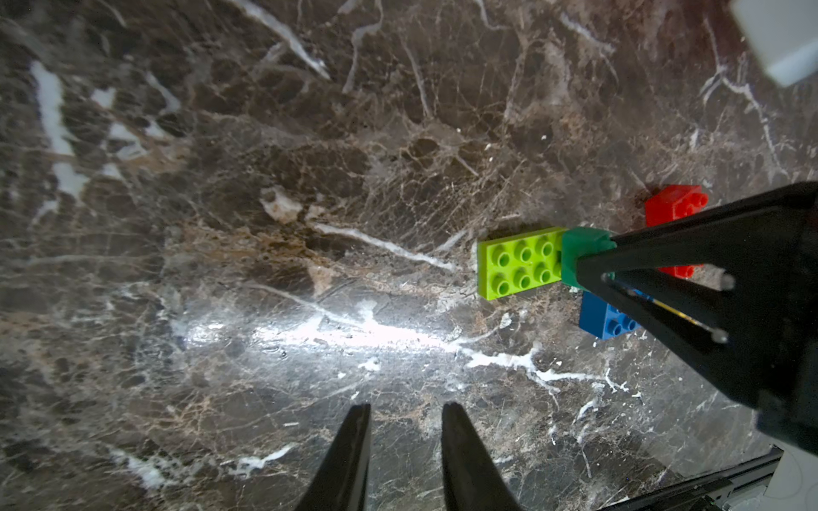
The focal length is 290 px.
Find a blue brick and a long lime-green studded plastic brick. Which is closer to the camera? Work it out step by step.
Blue brick: pixel (603, 322), depth ≈ 20.2 cm
Long lime-green studded plastic brick: pixel (518, 261), depth ≈ 16.9 cm
Comparison: 16.9 < 20.2
Answer: long lime-green studded plastic brick
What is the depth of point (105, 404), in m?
0.118
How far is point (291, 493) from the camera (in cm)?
16.1
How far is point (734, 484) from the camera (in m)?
0.398
